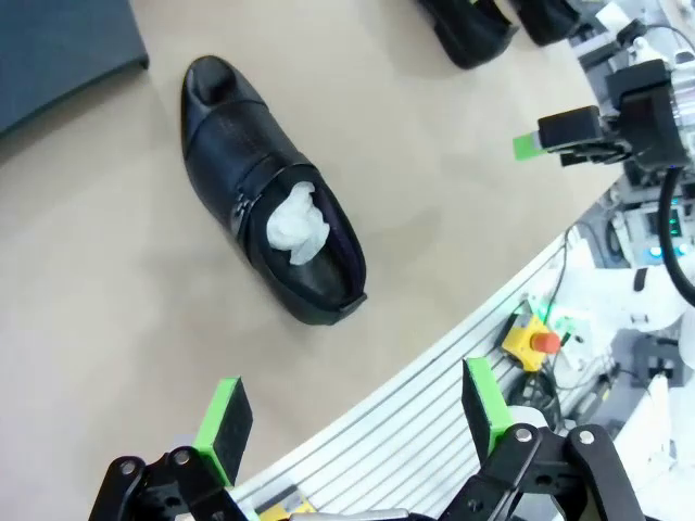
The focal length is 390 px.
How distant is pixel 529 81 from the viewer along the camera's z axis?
543mm

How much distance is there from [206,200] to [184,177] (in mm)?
40

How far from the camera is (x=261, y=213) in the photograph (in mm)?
288

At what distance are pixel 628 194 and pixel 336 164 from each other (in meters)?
3.11

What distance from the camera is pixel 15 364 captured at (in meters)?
0.27

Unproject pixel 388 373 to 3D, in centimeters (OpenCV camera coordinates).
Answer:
(4.4, 11.8, 42.1)

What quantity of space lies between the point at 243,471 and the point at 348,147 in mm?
356

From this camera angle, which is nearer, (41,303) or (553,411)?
(41,303)

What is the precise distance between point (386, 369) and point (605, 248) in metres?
2.46

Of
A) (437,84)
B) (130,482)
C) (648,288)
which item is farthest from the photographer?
(648,288)

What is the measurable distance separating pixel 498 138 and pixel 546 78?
0.674ft

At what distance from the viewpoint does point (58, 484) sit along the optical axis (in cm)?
27.0

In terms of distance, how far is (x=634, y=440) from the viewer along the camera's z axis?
2.287 ft

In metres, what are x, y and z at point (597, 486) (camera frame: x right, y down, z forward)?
(0.057, 0.050, 0.067)

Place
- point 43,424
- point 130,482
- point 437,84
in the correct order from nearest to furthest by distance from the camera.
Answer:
1. point 130,482
2. point 43,424
3. point 437,84

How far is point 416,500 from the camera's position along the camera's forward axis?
23.43 inches

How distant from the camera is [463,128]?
1.565 ft

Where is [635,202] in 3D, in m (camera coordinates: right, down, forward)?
(2.277, -0.506, 2.506)

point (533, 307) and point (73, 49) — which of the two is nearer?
point (73, 49)

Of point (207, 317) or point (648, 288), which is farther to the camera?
point (648, 288)

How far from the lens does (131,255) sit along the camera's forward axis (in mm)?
320

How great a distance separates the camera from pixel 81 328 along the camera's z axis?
297 millimetres

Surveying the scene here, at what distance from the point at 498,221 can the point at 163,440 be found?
471 mm
